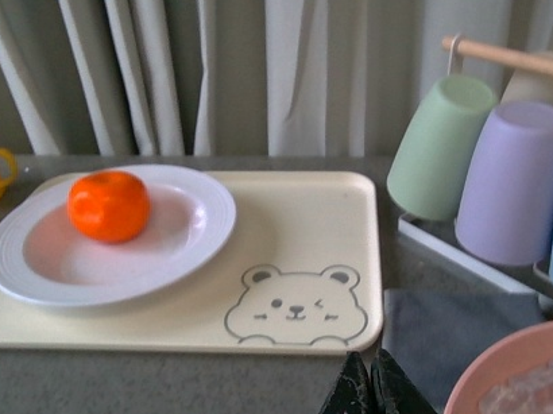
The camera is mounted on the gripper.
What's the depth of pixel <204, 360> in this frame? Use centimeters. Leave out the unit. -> 40.3
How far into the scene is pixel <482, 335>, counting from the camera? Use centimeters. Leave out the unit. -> 37.5
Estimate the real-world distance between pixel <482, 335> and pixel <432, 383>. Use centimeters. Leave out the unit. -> 5.9
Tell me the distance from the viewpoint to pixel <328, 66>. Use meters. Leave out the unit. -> 0.601
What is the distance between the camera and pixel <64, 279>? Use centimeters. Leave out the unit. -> 48.8
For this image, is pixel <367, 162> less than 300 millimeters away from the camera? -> no
